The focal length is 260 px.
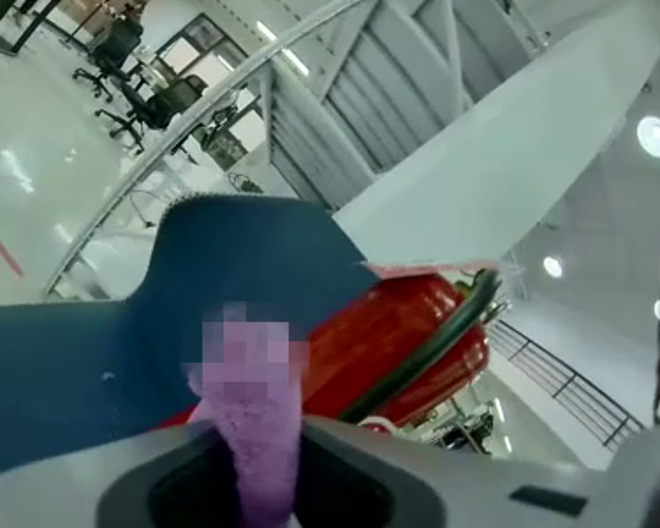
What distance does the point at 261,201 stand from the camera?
41.4 cm

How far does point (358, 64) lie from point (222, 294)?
3.821 feet

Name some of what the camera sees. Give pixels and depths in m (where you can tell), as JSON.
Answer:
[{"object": "extinguisher", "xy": [419, 337]}, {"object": "cloth", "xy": [252, 425], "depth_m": 0.076}]

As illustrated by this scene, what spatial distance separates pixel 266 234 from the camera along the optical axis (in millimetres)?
405

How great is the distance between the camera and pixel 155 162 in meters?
0.583

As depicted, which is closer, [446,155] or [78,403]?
[78,403]

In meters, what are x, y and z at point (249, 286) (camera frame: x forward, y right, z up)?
(0.386, -0.121, -0.033)

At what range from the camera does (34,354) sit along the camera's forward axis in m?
0.178

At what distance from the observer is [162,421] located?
0.905 ft

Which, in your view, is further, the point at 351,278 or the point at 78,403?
the point at 351,278

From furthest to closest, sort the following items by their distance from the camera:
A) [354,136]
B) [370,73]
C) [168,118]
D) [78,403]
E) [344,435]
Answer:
[168,118]
[354,136]
[370,73]
[78,403]
[344,435]

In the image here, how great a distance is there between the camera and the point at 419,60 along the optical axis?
77.3 centimetres

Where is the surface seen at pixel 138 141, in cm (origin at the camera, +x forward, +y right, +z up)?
(230.8, -202.8, 141.9)

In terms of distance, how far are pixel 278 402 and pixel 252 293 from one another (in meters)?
0.321

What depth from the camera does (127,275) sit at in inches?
30.27

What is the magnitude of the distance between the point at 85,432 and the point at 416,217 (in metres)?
0.587

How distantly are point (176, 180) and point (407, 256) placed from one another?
0.613 meters

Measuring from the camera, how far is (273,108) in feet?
3.228
